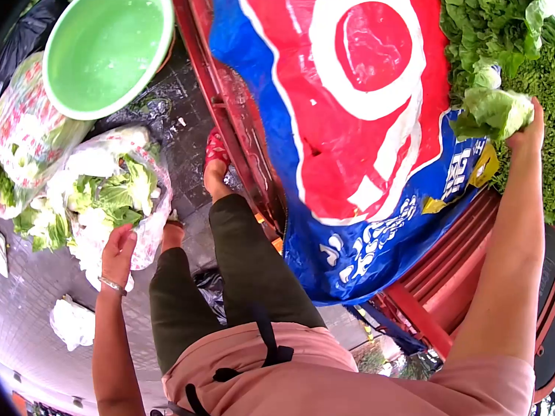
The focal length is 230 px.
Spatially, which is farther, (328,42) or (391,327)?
(391,327)

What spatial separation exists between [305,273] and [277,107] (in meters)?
0.443

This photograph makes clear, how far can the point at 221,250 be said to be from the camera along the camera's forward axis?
52.1cm

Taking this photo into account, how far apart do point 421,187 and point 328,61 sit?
16.25 inches

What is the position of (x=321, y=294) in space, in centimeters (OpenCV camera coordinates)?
(12.0, 24.0, 59.2)

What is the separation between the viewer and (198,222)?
96.0 centimetres

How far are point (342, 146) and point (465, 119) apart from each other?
24.1 cm

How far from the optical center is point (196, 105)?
692 mm

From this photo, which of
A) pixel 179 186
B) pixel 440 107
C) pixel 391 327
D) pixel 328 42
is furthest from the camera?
pixel 179 186

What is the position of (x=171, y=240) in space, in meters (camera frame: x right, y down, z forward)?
(-0.410, 0.122, 0.808)

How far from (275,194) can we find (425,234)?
47.0cm

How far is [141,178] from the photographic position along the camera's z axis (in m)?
0.686

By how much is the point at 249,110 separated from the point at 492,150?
0.776 metres

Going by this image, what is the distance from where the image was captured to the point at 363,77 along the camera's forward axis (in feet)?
0.837

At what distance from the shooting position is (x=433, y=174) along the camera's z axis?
0.478 meters

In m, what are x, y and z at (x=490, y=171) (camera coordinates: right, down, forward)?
(0.748, -0.136, 0.533)

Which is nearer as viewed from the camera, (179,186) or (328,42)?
(328,42)

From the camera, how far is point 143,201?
73.8 cm

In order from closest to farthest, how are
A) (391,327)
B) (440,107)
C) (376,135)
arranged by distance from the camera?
(376,135), (440,107), (391,327)

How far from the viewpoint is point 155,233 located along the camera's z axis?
26.08 inches

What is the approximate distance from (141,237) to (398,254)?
2.845 ft

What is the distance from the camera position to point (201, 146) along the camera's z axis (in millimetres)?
784
